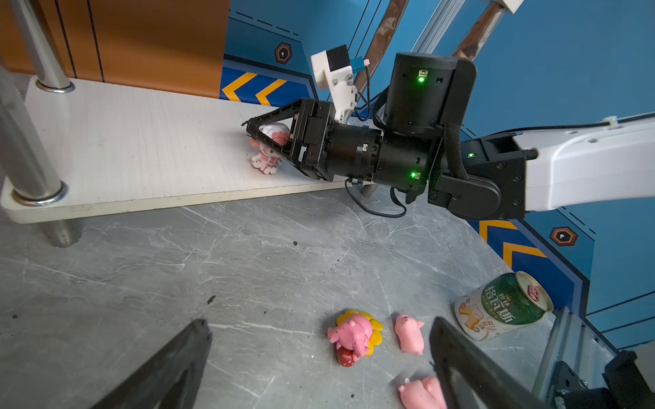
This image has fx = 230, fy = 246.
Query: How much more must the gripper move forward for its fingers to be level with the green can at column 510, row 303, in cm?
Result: 15.7 cm.
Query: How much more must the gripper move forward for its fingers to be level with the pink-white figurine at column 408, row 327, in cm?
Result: 14.1 cm.
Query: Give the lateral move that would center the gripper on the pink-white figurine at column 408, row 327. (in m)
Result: 0.122 m right, more or less.
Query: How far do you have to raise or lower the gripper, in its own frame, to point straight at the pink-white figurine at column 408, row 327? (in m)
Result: Go 0.194 m down.
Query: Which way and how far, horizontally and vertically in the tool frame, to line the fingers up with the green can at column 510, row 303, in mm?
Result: Move the gripper 266 mm right and 171 mm down.
